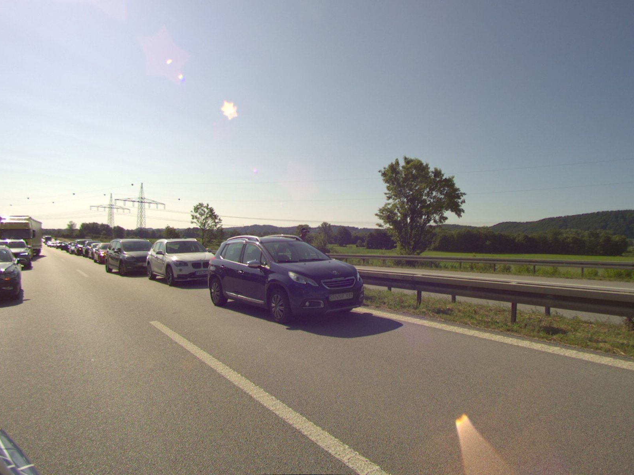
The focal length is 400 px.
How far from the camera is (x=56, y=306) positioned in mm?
9322

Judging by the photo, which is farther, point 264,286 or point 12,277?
point 12,277

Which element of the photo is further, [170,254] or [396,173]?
[396,173]

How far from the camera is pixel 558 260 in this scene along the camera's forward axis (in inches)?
713

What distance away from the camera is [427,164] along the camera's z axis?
31.0 m

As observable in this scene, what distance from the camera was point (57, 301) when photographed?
10.0m

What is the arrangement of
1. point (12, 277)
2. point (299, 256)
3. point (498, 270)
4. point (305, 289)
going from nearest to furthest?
point (305, 289) → point (299, 256) → point (12, 277) → point (498, 270)

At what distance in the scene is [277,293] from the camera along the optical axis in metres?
6.86

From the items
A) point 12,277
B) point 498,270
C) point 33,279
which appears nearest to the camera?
point 12,277

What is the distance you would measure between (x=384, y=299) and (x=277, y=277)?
3.29 m

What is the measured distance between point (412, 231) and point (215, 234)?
47892mm

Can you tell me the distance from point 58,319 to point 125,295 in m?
3.65

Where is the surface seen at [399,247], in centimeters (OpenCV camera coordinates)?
(659, 74, 3171)

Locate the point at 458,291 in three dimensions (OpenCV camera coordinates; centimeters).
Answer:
(251, 93, 708)

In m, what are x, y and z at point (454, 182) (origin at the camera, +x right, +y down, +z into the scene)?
(10.30, -4.01, 29.91)

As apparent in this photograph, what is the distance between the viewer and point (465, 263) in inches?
863

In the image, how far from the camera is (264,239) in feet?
26.5

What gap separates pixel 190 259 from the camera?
12931 millimetres

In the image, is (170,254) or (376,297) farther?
(170,254)

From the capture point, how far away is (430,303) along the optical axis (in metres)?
8.73

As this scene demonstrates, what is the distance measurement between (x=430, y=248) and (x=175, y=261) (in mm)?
22397

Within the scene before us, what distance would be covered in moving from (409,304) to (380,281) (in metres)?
0.78

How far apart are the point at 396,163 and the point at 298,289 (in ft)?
86.6
